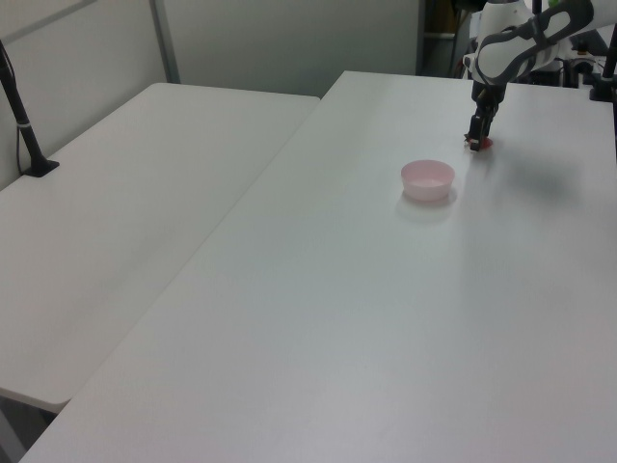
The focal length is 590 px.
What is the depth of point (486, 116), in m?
1.383
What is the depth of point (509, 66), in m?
1.151
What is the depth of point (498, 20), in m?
1.229
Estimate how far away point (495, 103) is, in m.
1.355
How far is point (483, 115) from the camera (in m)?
1.371
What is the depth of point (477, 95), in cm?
135.9
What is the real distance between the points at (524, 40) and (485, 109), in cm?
27.0
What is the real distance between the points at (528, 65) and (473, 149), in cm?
28.9
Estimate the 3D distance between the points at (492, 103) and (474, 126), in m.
0.064
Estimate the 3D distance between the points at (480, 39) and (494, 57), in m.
0.139
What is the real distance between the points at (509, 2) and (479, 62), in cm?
14.5
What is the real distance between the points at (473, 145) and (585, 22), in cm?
43.4
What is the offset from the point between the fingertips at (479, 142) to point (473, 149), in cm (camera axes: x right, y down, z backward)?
-2.4, 2.4, 3.5
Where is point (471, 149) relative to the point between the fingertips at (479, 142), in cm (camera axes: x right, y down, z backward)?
-2.9, 2.2, 3.4
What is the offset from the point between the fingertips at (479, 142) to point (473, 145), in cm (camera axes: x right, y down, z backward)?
-2.7, 1.4, 4.5
